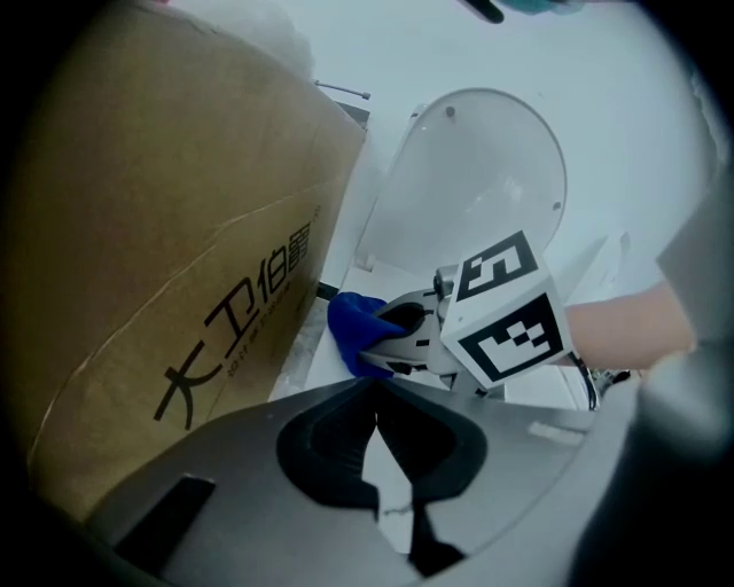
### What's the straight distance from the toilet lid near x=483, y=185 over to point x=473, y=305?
11.1 inches.

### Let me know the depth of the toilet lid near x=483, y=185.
9.4 inches.

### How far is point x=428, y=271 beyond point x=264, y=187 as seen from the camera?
8.6 inches.

